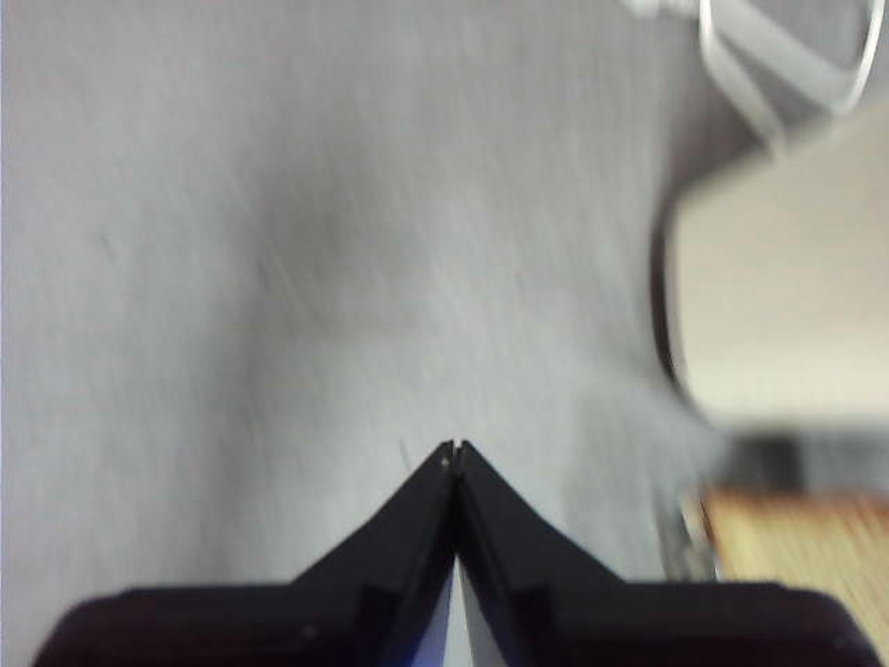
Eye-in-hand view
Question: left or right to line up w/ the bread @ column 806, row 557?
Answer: right

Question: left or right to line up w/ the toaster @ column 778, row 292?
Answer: right

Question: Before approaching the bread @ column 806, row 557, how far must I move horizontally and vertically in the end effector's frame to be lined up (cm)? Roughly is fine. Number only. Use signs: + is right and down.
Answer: (18, 15)

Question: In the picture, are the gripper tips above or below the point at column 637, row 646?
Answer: Above.

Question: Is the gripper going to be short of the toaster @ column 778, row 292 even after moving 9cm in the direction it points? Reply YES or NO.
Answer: YES.

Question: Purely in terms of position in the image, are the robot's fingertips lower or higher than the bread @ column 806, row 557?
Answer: Higher.

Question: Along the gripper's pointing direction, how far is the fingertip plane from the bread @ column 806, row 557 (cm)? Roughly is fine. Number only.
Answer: 16

